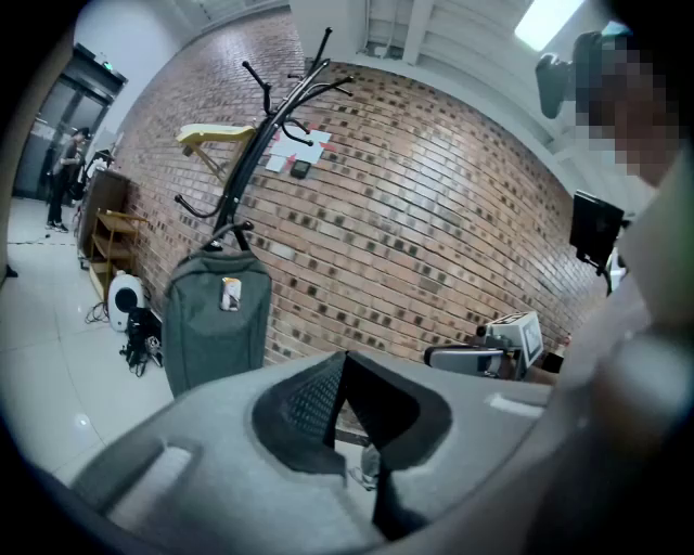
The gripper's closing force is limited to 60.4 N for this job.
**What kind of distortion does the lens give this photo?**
It gives a curved, fisheye distortion with dark edges.

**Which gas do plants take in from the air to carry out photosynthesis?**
Plants take in carbon dioxide for photosynthesis.

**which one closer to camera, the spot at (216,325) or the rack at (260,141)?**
The spot at (216,325)

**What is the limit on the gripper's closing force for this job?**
The closing force is limited to 60.4 N.

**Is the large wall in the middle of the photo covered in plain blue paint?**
No, it is a wall of brown and reddish bricks.

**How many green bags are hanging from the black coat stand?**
One green bag is hanging from it.

